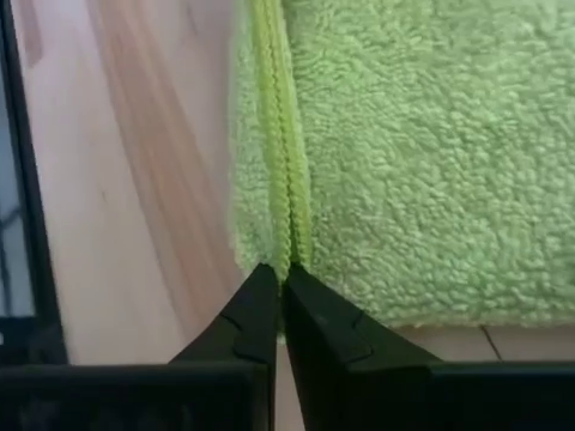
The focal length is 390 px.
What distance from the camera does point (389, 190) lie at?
108 millimetres

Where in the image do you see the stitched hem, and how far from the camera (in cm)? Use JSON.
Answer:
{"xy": [280, 228], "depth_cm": 11.0}

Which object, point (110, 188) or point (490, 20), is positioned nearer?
point (490, 20)

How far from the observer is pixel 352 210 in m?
0.110

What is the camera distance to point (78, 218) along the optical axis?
16.2 centimetres

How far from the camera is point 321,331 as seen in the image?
7.1 centimetres

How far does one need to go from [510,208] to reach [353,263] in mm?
40

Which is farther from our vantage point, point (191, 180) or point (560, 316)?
point (191, 180)

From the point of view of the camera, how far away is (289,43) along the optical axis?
0.123 meters

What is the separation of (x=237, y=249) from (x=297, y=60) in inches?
2.43

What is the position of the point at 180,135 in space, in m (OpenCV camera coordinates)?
(-0.039, -0.029, 0.136)

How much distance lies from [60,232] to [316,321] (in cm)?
14.4

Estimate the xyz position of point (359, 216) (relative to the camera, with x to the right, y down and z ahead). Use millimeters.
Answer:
(20, 0, 110)

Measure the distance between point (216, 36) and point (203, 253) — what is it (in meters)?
0.075

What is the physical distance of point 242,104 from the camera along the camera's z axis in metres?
0.123

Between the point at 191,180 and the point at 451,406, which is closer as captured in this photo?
the point at 451,406

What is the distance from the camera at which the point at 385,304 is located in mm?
104

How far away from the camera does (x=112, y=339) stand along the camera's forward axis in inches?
5.60
